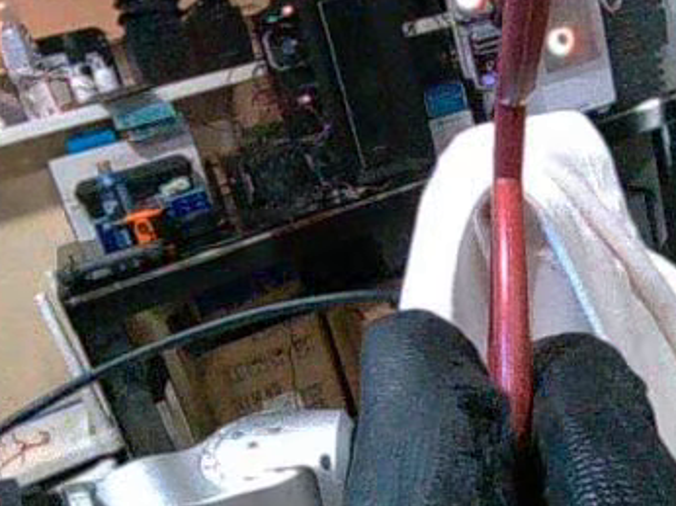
Query: How far from the camera would you say the surface at column 587, row 389 is (millimeters)?
Result: 73 mm
Query: How far from the camera would you say the surface at column 510, row 307 is (millimeters)?
Result: 92 mm
Query: How far from the camera would you say the surface at column 616, row 434 is (millimeters)?
Result: 66 mm
Query: How far from the camera would you say the surface at column 366, row 446 is (millimeters)?
Result: 69 mm
